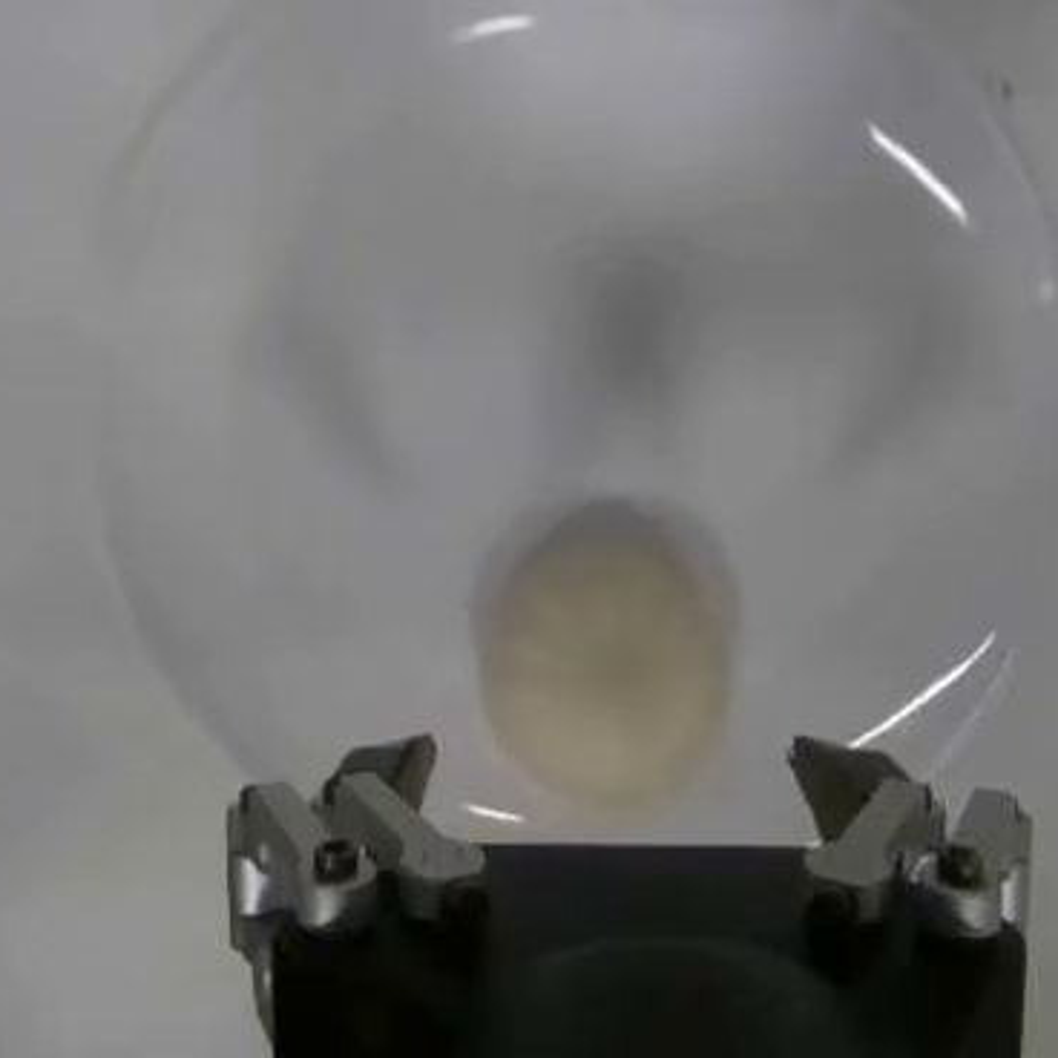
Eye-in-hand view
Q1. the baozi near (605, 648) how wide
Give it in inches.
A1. 3.7 inches

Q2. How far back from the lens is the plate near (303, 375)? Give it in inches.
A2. 12.1 inches

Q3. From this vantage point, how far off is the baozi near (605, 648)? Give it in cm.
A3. 32.5 centimetres

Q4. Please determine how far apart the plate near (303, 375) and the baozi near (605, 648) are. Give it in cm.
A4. 13.4 centimetres

